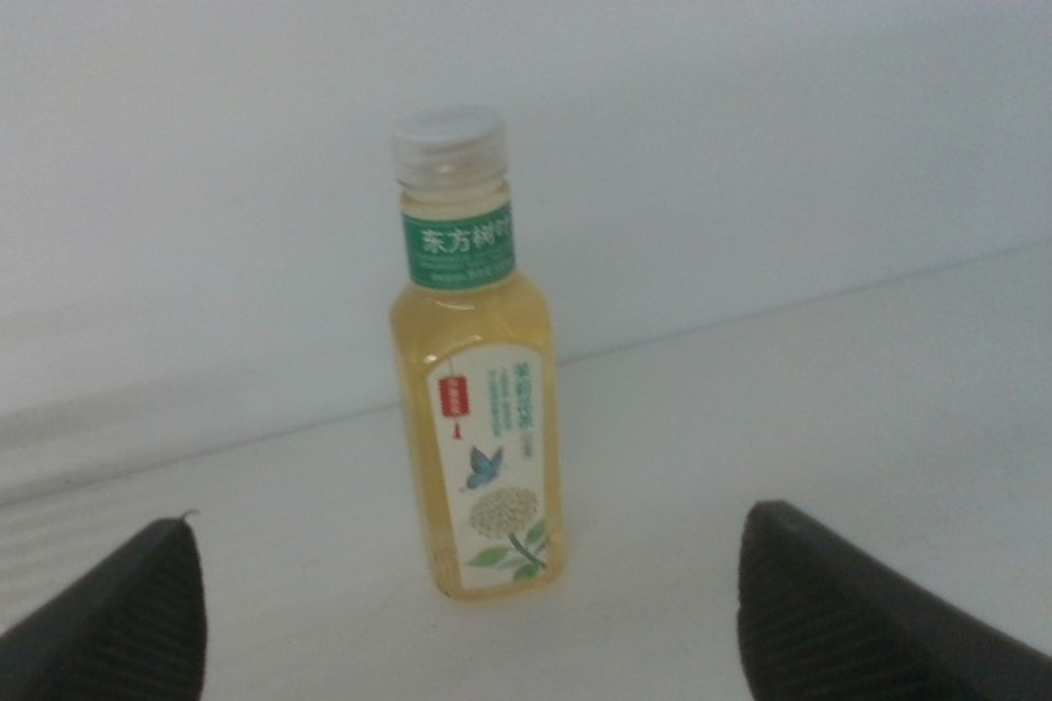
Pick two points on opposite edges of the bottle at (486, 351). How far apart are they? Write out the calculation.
Real size: about 5.9 cm
Edge pixels: (399, 365), (551, 342)
Size in the image = sqrt((551 - 399)^2 + (365 - 342)^2) = 154 px
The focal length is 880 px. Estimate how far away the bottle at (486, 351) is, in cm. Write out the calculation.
Depth = focal length * real size / size in the image = 880 * 5.9 / 154 = 33.7 cm
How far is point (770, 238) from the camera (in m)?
0.555
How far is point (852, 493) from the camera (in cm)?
42.9
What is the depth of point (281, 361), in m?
0.506
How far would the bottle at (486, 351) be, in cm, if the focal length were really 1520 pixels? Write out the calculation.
Depth = focal length * real size / size in the image = 1520 * 5.9 / 154 = 58.2 cm
